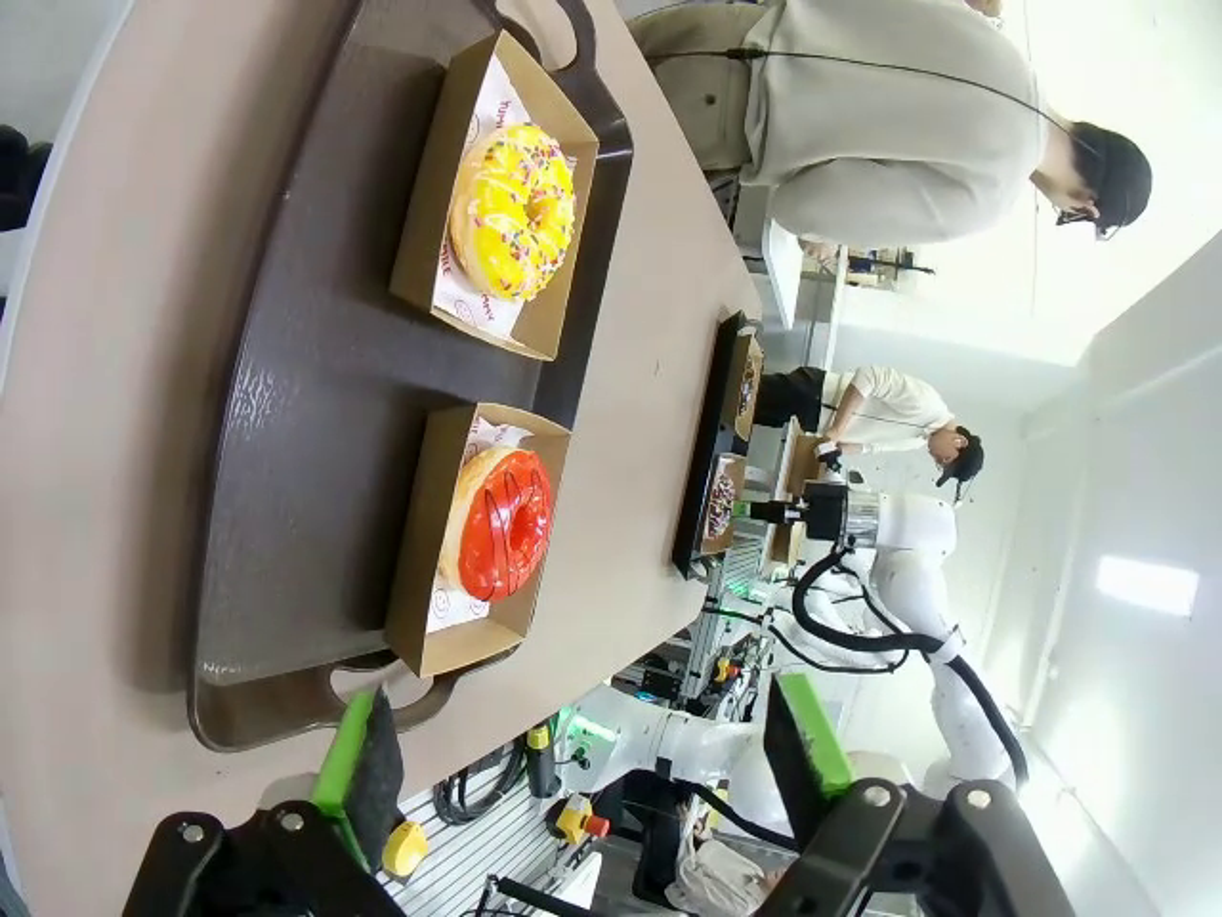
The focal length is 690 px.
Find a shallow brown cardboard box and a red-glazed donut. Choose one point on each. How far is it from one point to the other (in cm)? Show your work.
Shallow brown cardboard box: at (537, 333), depth ~ 40.7 cm
Red-glazed donut: at (499, 526), depth ~ 39.4 cm
Difference across the image ~ 11.6 cm
Depth difference = 40.7 - 39.4 = 1.3 cm
Straight-line distance = sqrt(difference across the image**2 + depth difference**2) = sqrt(11.6**2 + 1.3**2) = 11.7 cm
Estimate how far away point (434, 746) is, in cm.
43.9
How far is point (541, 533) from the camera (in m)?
0.443
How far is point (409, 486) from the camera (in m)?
0.365
